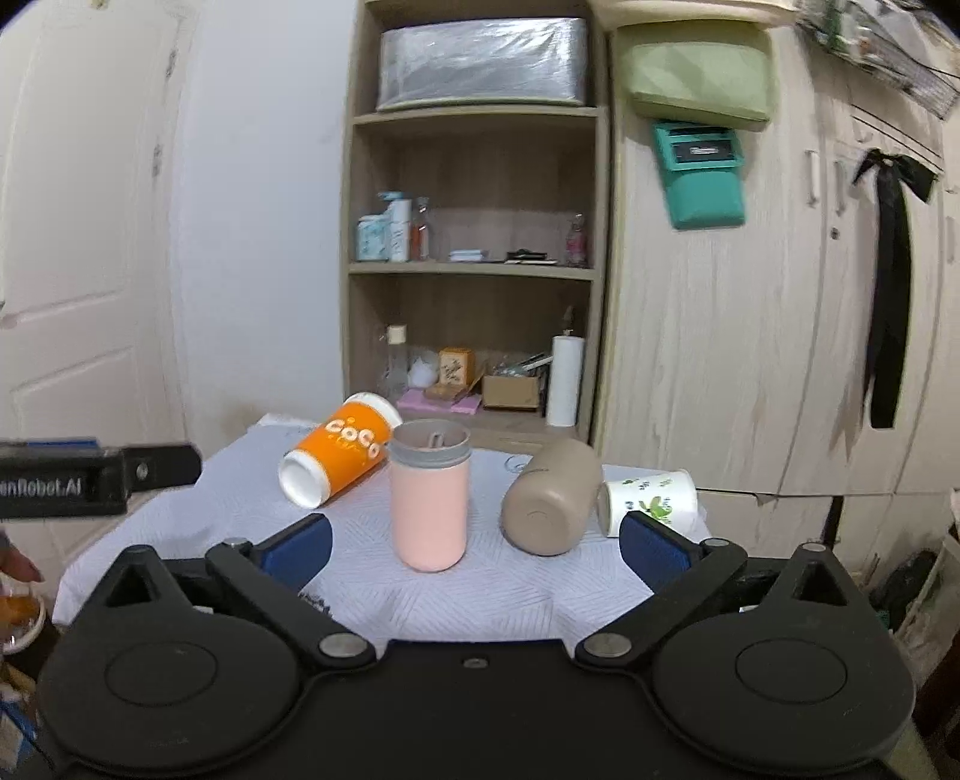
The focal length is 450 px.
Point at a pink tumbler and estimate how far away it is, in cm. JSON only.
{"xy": [414, 513], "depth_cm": 32.8}
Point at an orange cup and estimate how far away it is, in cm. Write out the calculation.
Location: (345, 448)
Opposite edges: (318, 427), (361, 475)
Span in the image = √((361 - 318)² + (475 - 427)²) = 64 px
True span ≈ 6.9 cm
Distance from the camera = focal length × true span / span in the image = 450 × 6.9 / 64 = 48.5 cm
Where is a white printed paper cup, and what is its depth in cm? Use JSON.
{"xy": [665, 497], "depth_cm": 37.8}
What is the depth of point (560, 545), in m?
0.362
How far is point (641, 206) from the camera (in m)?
0.624
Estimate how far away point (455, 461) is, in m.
0.315
